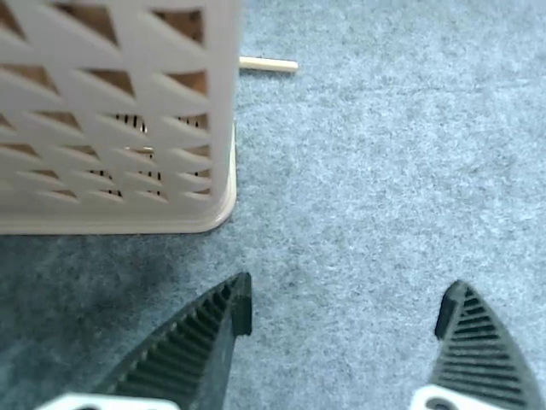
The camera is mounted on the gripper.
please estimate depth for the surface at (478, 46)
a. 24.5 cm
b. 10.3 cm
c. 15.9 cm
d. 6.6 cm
a. 24.5 cm
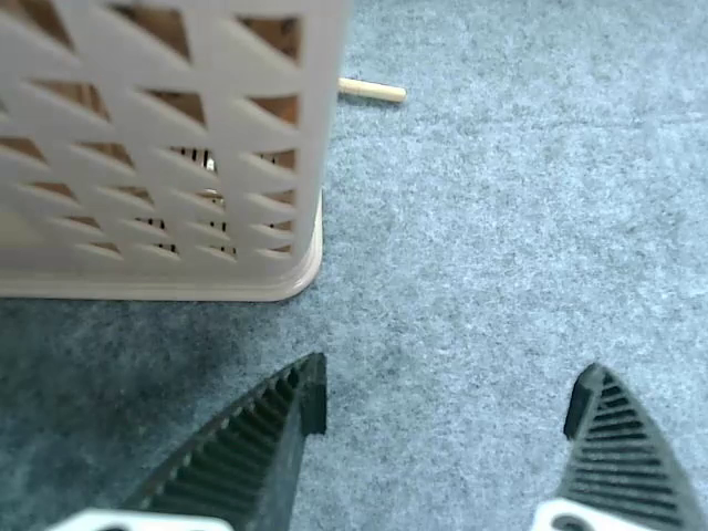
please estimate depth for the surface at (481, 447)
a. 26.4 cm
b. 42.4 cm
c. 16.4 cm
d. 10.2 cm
c. 16.4 cm
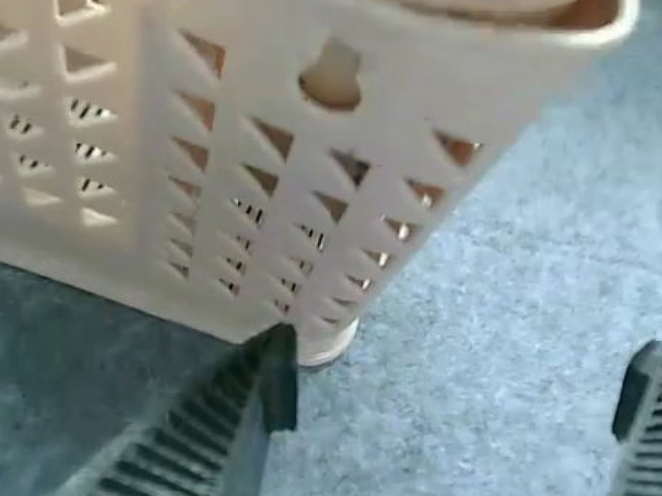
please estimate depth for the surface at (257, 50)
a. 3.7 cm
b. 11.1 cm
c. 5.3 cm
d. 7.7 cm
b. 11.1 cm
